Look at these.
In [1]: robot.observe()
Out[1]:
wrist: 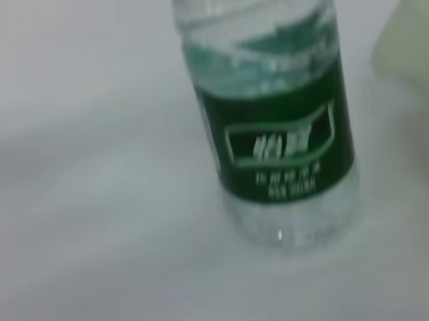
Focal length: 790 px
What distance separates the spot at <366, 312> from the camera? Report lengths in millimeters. about 300 mm
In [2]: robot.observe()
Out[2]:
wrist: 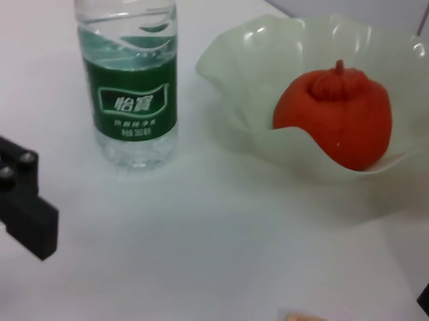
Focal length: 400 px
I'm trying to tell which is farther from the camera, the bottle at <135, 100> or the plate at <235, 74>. the plate
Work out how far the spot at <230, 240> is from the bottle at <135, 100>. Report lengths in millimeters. about 105 mm
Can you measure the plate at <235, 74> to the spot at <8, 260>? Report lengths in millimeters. about 219 mm
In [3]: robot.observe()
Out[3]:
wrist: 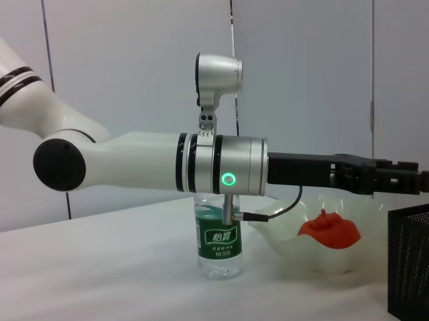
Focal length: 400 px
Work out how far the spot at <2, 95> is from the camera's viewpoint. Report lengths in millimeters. about 400 mm
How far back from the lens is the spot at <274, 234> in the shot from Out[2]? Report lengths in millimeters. about 259 mm
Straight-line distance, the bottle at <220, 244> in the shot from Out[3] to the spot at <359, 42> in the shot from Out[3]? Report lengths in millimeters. about 385 mm
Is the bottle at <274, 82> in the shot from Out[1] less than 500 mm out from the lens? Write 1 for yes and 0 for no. 1
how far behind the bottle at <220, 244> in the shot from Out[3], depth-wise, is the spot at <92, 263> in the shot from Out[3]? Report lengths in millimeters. about 91 mm
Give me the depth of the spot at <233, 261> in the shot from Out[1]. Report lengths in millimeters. about 337 mm
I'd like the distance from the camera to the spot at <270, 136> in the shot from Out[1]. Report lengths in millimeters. about 296 mm
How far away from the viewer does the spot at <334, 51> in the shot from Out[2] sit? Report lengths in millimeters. about 389 mm
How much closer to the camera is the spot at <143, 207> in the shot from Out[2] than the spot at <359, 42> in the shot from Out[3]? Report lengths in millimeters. 370 mm
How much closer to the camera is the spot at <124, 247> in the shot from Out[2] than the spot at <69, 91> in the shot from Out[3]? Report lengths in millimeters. 584 mm
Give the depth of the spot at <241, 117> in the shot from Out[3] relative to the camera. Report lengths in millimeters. about 970 mm
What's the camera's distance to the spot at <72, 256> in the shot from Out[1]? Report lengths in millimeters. about 362 mm
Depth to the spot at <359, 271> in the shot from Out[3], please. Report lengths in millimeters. about 522 mm
